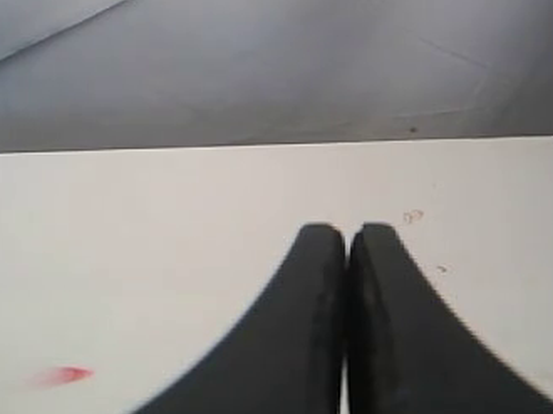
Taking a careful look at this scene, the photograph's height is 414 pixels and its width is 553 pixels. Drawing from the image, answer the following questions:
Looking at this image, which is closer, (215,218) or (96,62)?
(215,218)

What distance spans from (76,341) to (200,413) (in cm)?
44.6

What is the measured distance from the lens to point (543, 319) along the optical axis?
479mm

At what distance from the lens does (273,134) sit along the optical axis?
97.4 centimetres

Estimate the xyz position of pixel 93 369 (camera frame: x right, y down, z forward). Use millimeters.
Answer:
(-99, 87, 477)

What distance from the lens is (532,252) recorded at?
0.54 meters

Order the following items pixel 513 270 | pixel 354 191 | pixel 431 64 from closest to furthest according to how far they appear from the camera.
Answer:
1. pixel 513 270
2. pixel 354 191
3. pixel 431 64

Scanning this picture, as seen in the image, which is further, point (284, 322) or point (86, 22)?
point (86, 22)

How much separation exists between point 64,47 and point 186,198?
0.39 m

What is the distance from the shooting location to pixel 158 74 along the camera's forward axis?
94.7 centimetres

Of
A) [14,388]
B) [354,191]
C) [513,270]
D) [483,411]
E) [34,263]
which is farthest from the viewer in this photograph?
[354,191]

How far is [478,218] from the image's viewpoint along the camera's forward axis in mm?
580

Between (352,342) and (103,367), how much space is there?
0.39 m

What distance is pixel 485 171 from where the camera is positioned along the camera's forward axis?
63.8 centimetres

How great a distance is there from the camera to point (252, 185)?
0.65 metres

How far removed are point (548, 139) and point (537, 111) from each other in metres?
0.27

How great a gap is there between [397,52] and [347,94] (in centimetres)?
7.6

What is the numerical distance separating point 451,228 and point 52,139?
587 millimetres

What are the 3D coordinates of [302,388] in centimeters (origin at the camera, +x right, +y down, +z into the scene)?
(0.2, 1.6, 7.6)

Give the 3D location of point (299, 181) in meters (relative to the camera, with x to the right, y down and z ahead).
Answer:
(0.018, -0.020, 0.650)

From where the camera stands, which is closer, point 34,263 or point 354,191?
point 34,263

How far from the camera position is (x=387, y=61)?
91.7 centimetres

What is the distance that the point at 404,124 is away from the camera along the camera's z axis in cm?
95.4
